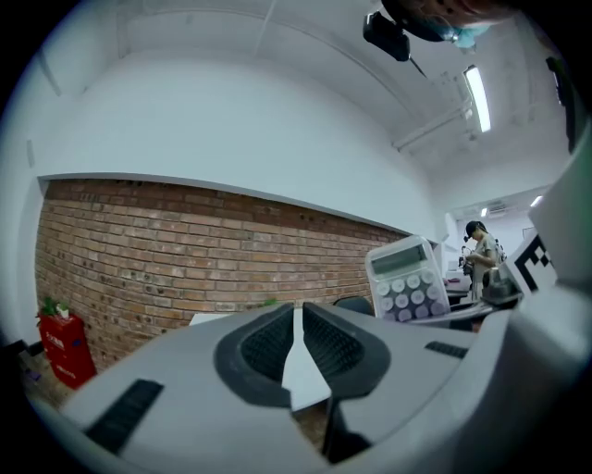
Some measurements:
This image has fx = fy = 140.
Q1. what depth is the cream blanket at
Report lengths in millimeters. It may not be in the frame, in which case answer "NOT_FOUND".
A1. NOT_FOUND

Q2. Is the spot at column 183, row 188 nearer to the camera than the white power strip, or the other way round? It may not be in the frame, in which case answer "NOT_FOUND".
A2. NOT_FOUND

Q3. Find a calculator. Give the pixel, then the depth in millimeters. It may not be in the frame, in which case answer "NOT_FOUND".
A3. column 406, row 278, 142 millimeters

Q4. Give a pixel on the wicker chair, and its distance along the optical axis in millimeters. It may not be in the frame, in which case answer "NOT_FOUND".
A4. NOT_FOUND

